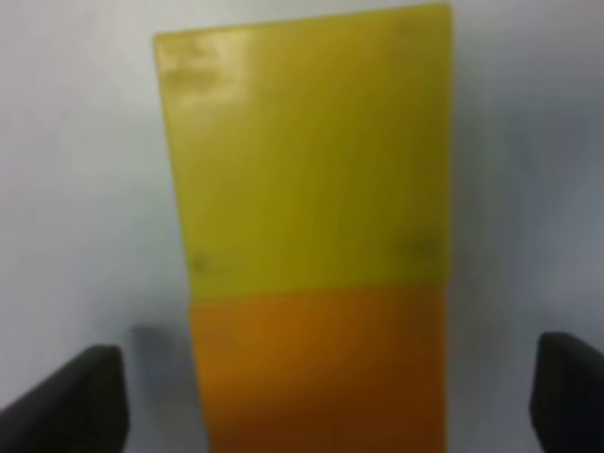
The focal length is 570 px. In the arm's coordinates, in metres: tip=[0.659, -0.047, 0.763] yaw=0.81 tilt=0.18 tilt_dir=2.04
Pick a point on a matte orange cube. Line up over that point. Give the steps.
Matte orange cube: pixel (317, 369)
Where the gripper would land: (322, 376)
Offset right in the image ≈ -0.002 m
Offset up in the image ≈ 0.009 m
Image right, in the arm's axes = (cos(yaw), sin(yaw)) = (cos(0.81), sin(0.81)) = (0.689, 0.724)
Image up, in the arm's axes = (-sin(yaw), cos(yaw)) = (-0.724, 0.689)
Move = offset right × image right + offset up × image up = -0.002 × (0.689, 0.724) + 0.009 × (-0.724, 0.689) = (-0.008, 0.005) m
Target = tip + move = (0.659, -0.047) + (-0.008, 0.005) = (0.651, -0.042) m
Distance to move = √((-0.008)² + 0.005²) = 0.009 m
Lined up already (within 0.02 m)? 0.009 < 0.02, so yes
